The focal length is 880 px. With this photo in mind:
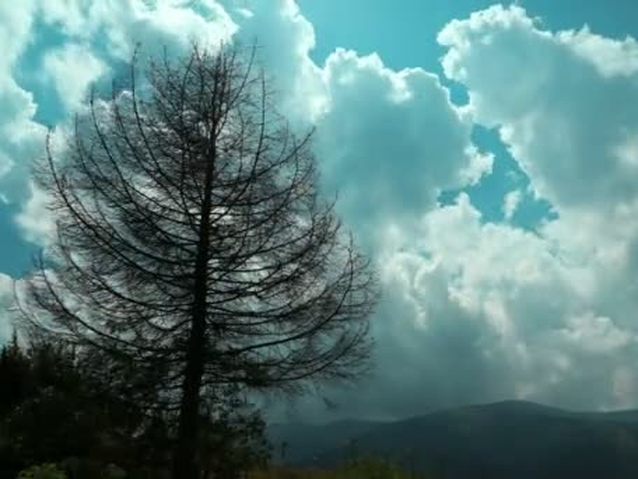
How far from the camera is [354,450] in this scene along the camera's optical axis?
45.9 feet

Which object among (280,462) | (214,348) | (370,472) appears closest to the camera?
(370,472)

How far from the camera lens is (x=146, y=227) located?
1489 cm

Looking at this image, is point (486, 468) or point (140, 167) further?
point (486, 468)

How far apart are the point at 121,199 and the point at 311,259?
132 inches

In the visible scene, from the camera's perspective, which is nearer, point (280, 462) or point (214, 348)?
point (214, 348)

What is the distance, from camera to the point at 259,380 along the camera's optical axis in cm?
1469

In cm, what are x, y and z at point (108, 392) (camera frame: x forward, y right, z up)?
(1459, -346, -252)

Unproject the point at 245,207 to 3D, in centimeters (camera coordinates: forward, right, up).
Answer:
(1510, -126, 54)

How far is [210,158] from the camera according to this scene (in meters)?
15.2

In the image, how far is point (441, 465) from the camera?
52.1 feet

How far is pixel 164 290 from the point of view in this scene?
15.0 meters

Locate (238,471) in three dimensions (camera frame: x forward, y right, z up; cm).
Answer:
(1496, -137, -393)

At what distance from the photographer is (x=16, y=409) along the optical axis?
17518 millimetres

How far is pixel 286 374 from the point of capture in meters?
14.9

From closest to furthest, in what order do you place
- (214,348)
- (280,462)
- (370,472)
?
(370,472) → (214,348) → (280,462)

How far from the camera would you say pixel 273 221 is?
15050 mm

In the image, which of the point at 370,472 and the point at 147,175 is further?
the point at 147,175

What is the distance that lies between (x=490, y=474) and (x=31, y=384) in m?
8.92

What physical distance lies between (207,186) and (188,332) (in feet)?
8.21

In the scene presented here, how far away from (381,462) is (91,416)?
5201 millimetres

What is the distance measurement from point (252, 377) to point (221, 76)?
5.42 metres

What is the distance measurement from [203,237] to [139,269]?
1188mm
